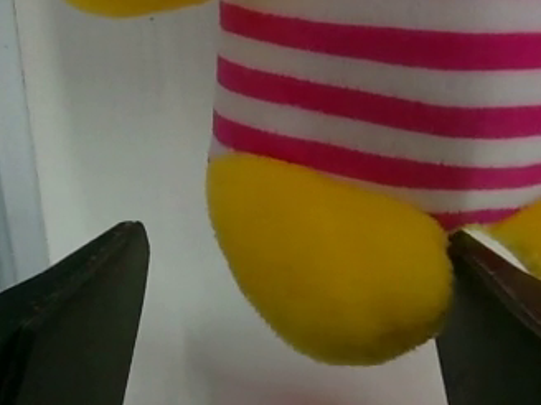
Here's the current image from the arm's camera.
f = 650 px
Point (213, 363) is further than point (428, 180) by how much? Report lengths in cm. Tell me briefly.
=> by 12.8 cm
Point (343, 391) is further than point (53, 150) by how much? Report lengths in cm. Tell me briefly.
=> by 3.1 cm
Point (5, 142) is further than point (472, 32) by how much? Report lengths in cm. Tell me briefly.
=> by 12.6 cm
How far from the camera would you say point (353, 399) is? Report lengths in cm. Tell me briefly.
=> Depth: 23.0 cm.
